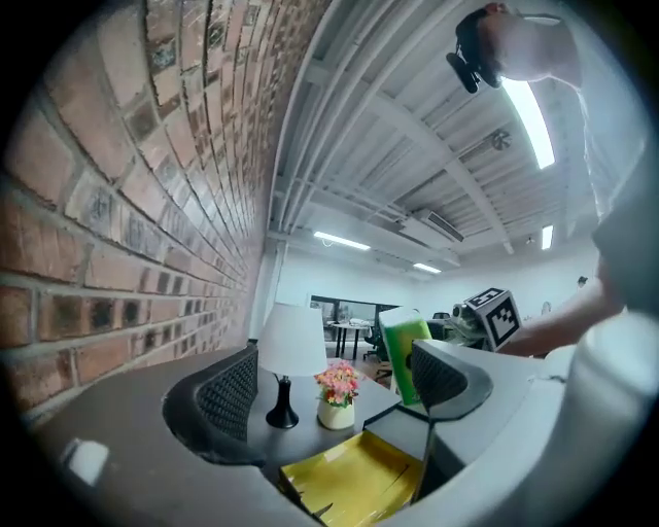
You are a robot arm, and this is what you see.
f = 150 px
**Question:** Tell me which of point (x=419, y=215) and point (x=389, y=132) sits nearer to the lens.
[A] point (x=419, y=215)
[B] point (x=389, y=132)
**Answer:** [B]

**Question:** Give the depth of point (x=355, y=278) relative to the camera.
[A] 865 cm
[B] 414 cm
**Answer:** [B]

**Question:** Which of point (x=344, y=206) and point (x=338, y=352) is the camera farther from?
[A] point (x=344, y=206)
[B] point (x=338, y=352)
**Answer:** [B]

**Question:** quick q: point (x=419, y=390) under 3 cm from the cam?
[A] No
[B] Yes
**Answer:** [A]

